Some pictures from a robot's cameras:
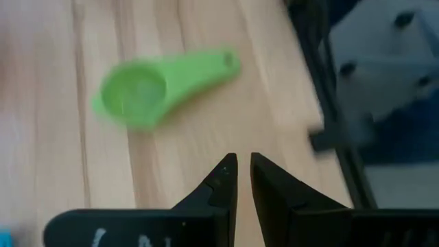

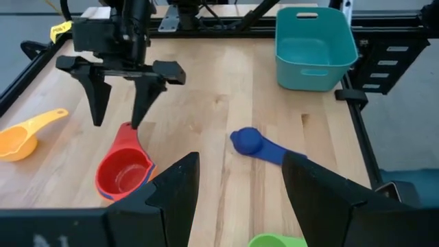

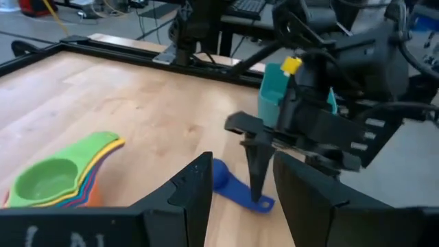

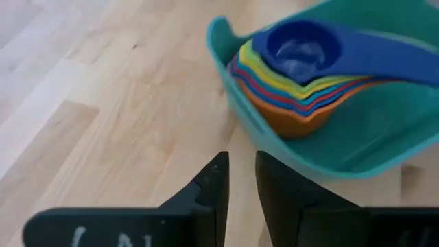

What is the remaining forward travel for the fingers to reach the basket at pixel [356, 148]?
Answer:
7.1 centimetres ahead.
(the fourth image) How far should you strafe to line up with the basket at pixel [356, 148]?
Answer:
Probably 10.4 centimetres to the right.
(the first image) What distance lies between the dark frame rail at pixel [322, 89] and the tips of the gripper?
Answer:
Something like 14.6 centimetres.
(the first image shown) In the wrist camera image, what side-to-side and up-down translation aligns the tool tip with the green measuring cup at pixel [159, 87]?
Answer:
Correction is 6.5 centimetres to the left and 2.0 centimetres up.
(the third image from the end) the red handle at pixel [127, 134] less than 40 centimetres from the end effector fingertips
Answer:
yes
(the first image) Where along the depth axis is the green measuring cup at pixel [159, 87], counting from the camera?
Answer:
I'd say 19.6 centimetres.
